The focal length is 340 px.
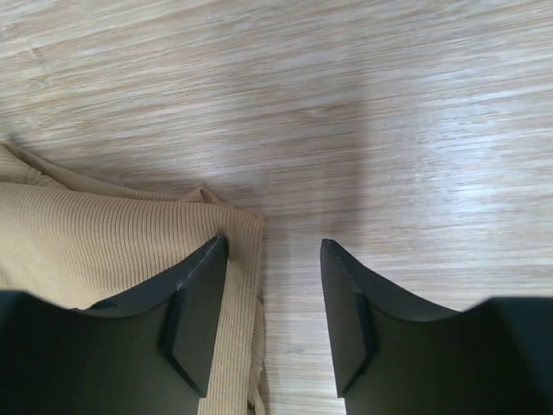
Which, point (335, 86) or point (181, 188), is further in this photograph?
point (181, 188)

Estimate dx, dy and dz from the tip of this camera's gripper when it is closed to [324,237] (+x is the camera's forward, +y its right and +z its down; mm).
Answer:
(7, 24, -4)

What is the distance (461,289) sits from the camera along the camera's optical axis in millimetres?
151

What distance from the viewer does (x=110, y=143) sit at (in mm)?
162

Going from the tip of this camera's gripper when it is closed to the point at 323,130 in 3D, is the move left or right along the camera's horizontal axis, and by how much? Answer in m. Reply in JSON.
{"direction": "right", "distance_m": 0.021}

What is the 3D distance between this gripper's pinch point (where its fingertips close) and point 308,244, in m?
0.019

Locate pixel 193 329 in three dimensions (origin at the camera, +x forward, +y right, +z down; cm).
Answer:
(9.5, -2.4, 3.5)

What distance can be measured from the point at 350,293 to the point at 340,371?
0.031m

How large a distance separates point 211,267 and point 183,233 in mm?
35

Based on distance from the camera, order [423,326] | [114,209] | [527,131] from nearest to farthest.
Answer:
[423,326], [527,131], [114,209]

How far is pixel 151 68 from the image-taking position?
14.4 cm

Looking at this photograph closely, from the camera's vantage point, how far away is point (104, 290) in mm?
156

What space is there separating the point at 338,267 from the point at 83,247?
0.370ft

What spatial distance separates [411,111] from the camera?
128mm

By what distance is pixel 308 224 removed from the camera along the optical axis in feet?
0.509

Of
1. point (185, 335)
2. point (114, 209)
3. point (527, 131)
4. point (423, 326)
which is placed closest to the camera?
point (423, 326)

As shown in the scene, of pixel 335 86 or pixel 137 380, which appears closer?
pixel 137 380

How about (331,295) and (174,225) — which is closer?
(331,295)

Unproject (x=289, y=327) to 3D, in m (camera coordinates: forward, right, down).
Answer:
(0.180, 0.006, 0.064)

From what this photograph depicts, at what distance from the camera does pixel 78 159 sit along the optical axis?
0.169 m

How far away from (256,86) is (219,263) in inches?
2.86

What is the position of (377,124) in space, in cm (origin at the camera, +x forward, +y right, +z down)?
(13.3, 3.9, -3.2)

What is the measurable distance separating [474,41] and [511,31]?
11mm

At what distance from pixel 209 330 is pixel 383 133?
0.324 ft

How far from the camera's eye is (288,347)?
18.5cm

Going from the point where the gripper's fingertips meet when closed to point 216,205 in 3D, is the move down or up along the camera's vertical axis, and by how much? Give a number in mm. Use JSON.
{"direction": "up", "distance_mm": 19}

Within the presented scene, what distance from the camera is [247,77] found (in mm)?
137
